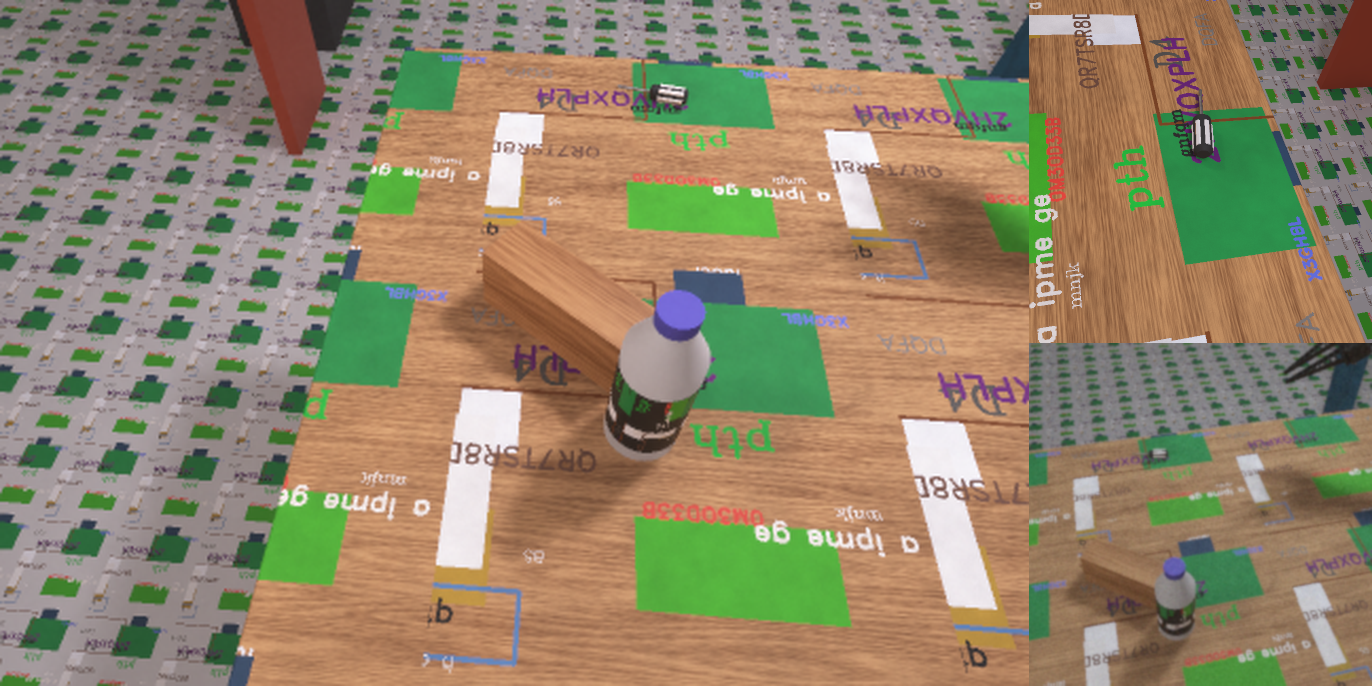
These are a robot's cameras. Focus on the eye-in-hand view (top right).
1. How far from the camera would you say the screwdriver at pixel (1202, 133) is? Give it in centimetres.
41.3 cm
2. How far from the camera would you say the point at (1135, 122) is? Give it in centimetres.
43.3 cm
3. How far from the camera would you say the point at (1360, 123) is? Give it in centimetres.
156.9 cm
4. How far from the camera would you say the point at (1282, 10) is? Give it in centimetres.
189.2 cm
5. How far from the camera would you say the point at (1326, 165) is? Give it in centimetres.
143.8 cm
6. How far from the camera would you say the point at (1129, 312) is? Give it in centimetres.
32.9 cm
